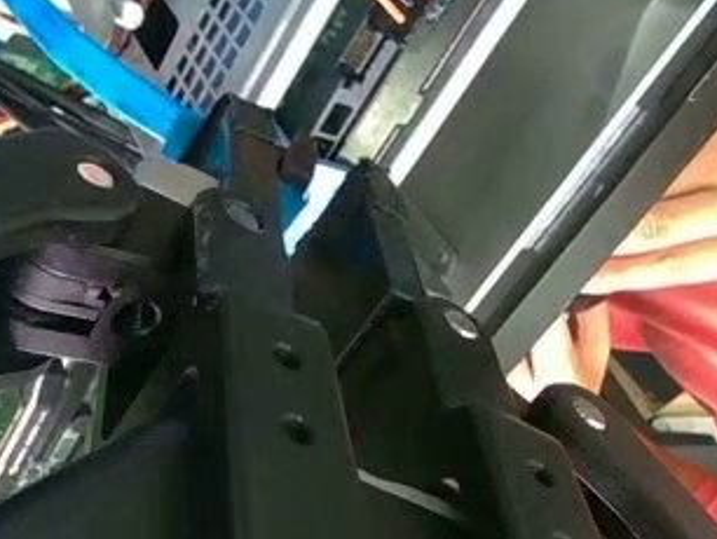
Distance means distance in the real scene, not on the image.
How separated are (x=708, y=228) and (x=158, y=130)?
0.383 meters

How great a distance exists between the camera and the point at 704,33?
0.224 metres

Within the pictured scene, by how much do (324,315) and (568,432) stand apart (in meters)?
0.038

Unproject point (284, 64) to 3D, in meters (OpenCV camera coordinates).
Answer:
(-0.016, -0.045, 0.203)

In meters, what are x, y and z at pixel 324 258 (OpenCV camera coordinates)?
(-0.006, -0.002, 0.146)

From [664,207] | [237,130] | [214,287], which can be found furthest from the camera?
[664,207]

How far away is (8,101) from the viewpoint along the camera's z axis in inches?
10.11

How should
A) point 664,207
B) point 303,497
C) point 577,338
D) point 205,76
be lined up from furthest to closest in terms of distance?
point 577,338 → point 664,207 → point 205,76 → point 303,497

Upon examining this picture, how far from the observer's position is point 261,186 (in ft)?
0.432

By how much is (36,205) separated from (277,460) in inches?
1.57

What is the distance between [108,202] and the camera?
107 mm

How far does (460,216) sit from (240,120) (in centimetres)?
13.7

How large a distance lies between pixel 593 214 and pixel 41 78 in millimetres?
162

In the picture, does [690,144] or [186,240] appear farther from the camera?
[690,144]

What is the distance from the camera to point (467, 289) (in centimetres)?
25.9

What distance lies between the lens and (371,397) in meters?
0.121

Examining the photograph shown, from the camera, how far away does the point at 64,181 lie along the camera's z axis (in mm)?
103

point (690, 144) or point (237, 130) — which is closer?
point (237, 130)

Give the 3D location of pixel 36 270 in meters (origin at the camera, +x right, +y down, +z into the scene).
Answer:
(-0.037, 0.000, 0.104)

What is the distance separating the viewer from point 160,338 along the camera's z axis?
0.110 meters

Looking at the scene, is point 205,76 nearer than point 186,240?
No

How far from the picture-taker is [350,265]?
0.138 meters
